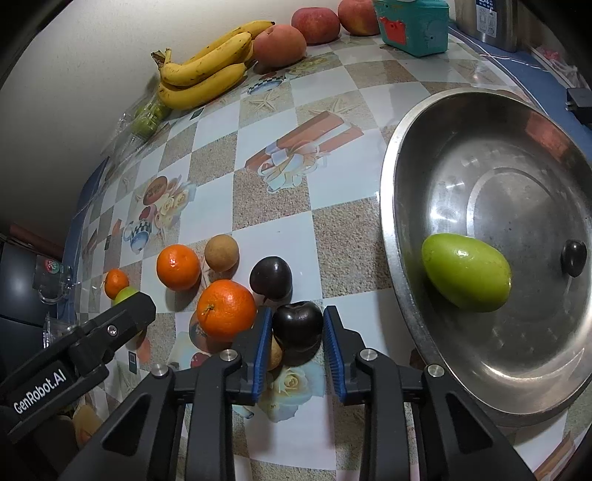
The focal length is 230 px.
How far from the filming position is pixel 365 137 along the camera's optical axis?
0.16 m

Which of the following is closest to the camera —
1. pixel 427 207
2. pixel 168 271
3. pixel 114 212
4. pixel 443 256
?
pixel 443 256

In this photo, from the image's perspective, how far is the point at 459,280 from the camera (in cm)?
8.6

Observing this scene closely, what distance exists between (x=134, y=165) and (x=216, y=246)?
1.020 ft

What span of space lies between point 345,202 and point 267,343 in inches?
4.08

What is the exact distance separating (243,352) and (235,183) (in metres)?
0.15

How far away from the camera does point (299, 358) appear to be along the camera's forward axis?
132 mm

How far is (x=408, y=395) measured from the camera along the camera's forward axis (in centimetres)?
6.3

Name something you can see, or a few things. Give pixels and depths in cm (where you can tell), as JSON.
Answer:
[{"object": "small dark plum", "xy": [574, 257]}, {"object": "steel bowl", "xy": [392, 207], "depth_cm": 10.5}, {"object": "green fruit", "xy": [466, 276], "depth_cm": 8.3}, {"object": "small tan fruit", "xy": [275, 352], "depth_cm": 12.0}, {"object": "brown round fruit", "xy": [221, 252], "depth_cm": 15.2}]

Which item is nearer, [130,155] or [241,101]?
[241,101]

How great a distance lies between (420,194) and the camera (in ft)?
0.41

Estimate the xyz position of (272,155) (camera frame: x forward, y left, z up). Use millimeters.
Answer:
(185, 20, 87)

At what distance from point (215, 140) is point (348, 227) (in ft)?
0.61

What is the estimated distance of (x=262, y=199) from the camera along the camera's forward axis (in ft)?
0.58

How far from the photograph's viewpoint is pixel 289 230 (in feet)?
0.52

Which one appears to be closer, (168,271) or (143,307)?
(143,307)

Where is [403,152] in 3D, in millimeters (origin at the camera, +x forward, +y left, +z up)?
(112, -63, 60)

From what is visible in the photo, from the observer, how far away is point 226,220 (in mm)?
184
